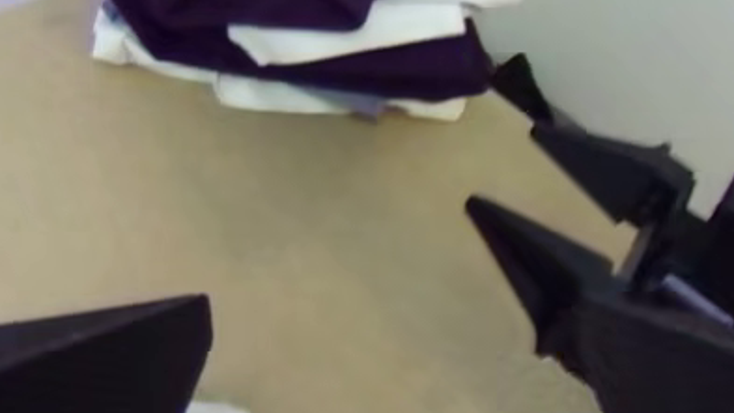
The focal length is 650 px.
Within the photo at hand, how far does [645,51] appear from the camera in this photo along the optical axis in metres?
1.540

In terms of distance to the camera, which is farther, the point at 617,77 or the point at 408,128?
the point at 617,77

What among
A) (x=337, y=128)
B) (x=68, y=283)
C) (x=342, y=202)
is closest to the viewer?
(x=68, y=283)

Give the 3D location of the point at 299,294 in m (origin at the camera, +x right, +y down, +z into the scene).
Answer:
(-0.045, 0.059, 0.428)

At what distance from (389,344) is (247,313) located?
0.314ft

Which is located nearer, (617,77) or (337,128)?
(337,128)

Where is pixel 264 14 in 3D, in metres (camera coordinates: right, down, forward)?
(-0.075, -0.138, 0.447)

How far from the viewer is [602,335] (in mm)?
99

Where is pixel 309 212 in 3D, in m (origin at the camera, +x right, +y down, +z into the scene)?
(-0.043, 0.004, 0.474)

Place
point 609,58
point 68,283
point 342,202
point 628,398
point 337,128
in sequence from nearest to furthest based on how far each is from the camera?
1. point 628,398
2. point 68,283
3. point 342,202
4. point 337,128
5. point 609,58

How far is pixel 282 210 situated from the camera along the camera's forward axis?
1.536 ft

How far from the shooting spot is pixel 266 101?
52.2 centimetres

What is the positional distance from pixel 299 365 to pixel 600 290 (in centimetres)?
19.8

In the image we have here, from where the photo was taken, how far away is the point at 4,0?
0.584 meters

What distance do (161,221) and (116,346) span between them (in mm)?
365

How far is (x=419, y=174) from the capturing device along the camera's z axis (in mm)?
533

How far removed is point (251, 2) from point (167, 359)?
0.389m

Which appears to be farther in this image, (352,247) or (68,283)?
(352,247)

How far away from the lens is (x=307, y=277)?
437 millimetres

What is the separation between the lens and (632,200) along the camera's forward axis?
0.346 m

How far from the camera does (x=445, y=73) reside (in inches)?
19.50

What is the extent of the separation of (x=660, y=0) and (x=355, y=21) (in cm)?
130.7

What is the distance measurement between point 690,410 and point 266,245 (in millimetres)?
387
